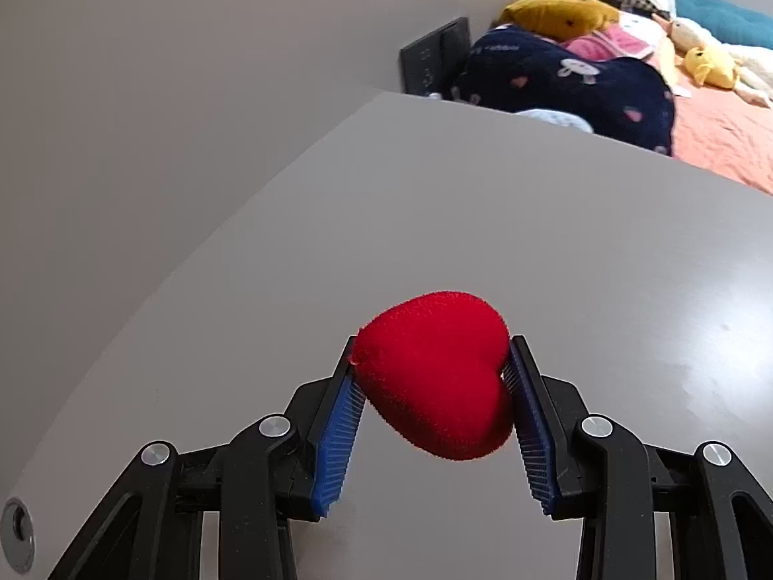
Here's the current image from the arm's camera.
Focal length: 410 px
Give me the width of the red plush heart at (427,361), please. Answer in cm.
Looks like 3.6 centimeters.
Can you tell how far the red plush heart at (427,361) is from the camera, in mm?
Somewhere near 96 millimeters.
